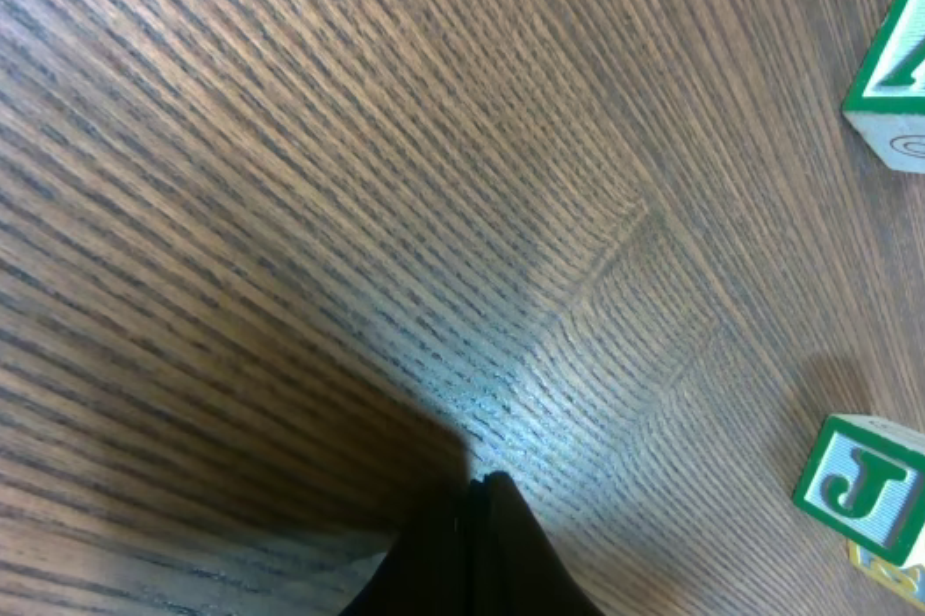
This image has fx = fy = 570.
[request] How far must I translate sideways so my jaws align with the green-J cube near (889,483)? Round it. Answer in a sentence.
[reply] It's 4 in to the right.
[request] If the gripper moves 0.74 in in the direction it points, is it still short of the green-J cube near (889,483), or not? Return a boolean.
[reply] True
